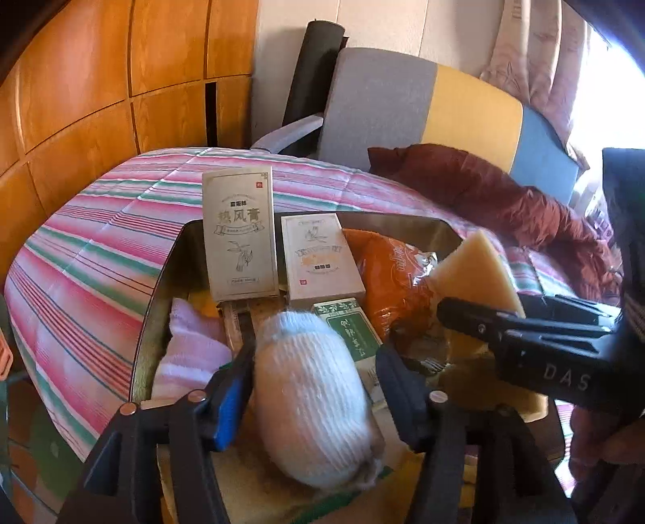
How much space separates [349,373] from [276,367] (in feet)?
0.087

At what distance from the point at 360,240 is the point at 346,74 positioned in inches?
34.96

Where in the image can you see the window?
(613, 81)

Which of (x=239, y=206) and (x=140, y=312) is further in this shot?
(x=140, y=312)

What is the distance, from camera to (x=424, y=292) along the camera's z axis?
15.0 cm

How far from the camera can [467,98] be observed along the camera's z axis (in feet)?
1.907

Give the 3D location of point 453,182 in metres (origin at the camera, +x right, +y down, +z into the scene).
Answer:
(0.224, -0.163, 0.340)

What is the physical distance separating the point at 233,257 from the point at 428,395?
0.146m

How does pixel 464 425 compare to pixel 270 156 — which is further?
pixel 270 156

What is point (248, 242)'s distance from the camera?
6.58 inches

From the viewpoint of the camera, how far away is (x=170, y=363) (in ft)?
0.405

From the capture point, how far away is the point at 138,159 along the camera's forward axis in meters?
0.436

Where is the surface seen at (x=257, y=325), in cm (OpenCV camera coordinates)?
(-4.3, 3.1, 17.4)

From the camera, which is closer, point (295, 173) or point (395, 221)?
point (395, 221)

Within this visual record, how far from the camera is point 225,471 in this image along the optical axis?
92 mm

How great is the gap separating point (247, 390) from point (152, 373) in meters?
0.082

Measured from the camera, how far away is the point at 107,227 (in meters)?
0.260

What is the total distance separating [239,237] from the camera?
0.540 feet
